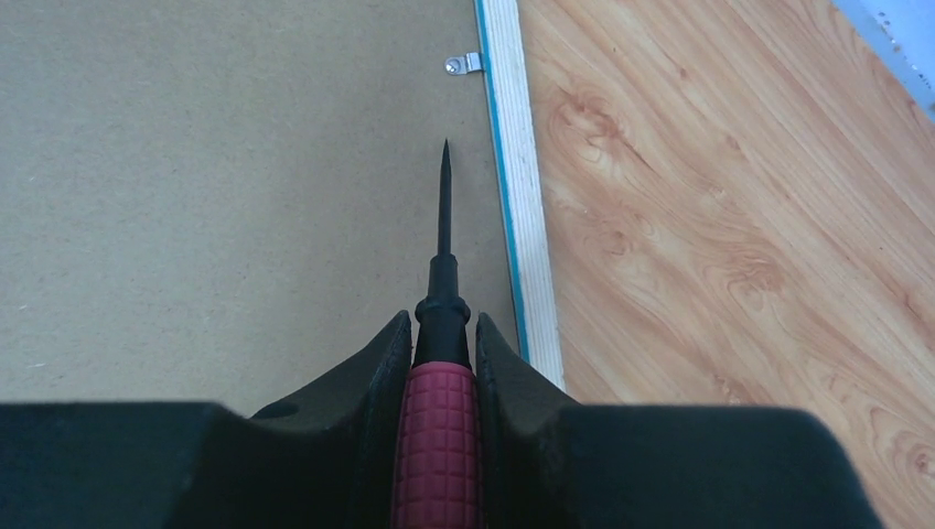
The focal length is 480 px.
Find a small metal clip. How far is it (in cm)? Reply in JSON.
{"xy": [462, 65], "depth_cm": 21.1}
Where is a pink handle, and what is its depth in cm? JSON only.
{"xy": [437, 487], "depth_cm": 9.5}
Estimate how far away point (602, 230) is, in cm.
22.7
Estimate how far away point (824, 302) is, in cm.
25.4
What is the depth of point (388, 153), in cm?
20.5
